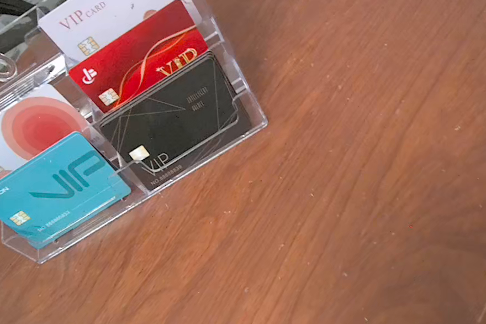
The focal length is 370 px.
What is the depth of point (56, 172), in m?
0.247
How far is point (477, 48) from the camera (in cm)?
23.3
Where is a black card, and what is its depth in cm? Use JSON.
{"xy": [172, 116], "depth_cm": 24.8}
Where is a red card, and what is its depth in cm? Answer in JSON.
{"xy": [137, 58], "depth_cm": 24.5}
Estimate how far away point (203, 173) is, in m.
0.266
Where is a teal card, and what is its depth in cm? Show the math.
Position in the image: (57, 185)
Opposite edges: (6, 225), (107, 159)
Apparent size = sqrt((107 - 6)^2 + (225 - 159)^2) = 121 px
True size: about 8.5 cm
Distance from the camera = focal length * true size / apparent size = 370 * 8.5 / 121 = 26.0 cm
